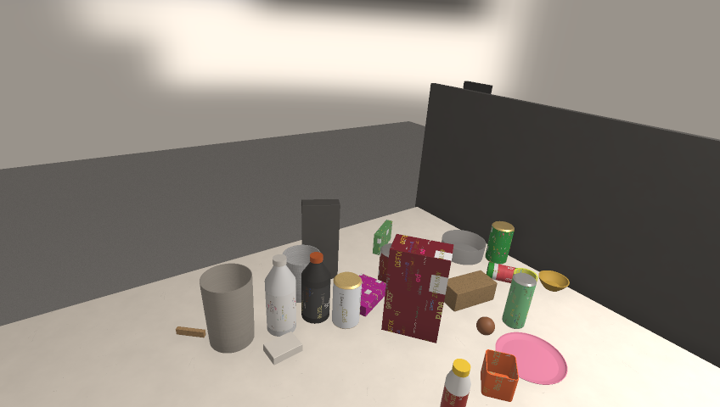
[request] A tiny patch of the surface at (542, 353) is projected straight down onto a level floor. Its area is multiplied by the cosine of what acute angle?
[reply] 0°.
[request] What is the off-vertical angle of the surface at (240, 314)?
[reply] 2°.
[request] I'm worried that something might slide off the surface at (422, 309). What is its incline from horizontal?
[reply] 90°.
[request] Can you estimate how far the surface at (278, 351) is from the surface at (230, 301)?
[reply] 15.0 centimeters.
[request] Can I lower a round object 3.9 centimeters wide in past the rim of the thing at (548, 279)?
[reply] Yep.
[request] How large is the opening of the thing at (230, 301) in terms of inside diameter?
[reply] 10.1 centimeters.
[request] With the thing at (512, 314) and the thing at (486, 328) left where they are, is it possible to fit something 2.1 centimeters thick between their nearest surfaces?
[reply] Yep.
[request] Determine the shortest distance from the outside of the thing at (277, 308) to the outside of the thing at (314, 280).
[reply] 2.1 centimeters.
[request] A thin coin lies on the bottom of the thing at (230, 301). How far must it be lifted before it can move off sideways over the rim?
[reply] 15.8 centimeters.
